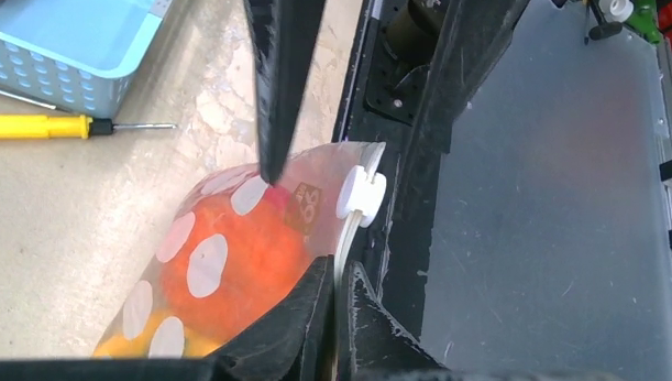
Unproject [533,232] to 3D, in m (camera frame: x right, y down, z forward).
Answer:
(0.232, 0.050, 0.542)

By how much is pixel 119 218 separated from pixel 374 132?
25.8cm

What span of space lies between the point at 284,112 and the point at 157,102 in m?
0.321

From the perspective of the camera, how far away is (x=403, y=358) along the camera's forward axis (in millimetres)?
76

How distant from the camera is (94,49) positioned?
411mm

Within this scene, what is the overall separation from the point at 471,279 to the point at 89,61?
1.331 feet

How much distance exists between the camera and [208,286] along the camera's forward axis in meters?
0.211

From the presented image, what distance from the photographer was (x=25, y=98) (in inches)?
14.61

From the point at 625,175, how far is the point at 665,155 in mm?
130

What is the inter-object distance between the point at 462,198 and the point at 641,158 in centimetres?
37.1

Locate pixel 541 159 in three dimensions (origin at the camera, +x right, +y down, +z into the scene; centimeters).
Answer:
(26.3, -4.0, 59.1)

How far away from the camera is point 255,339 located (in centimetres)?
8.5

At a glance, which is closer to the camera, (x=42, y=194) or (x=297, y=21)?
(x=297, y=21)

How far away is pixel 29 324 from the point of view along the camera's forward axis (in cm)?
32.9

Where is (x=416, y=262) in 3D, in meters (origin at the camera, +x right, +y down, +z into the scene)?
(0.079, 0.071, 0.462)

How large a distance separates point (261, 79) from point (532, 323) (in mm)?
465

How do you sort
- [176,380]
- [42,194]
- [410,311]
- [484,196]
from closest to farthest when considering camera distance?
[176,380] < [42,194] < [410,311] < [484,196]

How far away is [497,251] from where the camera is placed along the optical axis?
1.670ft

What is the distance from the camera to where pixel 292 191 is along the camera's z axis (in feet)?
0.639

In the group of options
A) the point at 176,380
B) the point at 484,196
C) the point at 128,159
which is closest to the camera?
the point at 176,380

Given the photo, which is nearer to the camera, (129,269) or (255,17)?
(255,17)

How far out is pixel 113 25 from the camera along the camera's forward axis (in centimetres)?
42.6

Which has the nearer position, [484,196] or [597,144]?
[484,196]
